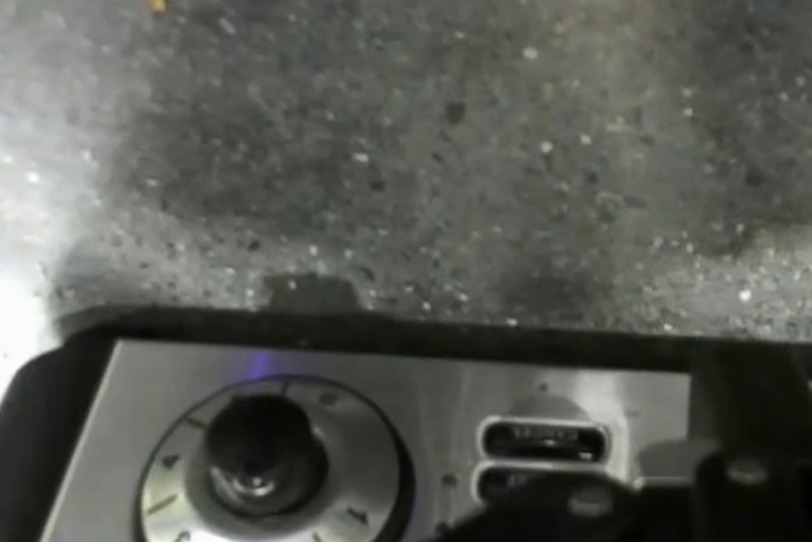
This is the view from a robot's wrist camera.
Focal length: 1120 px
Operator: I need the width of the black knob @ (266, 466). I need it in cm.
Robot: Approximately 2.0 cm.
Operator: Let me know the depth of the black knob @ (266, 466). I need it in cm.
Robot: I'd estimate 19.2 cm.
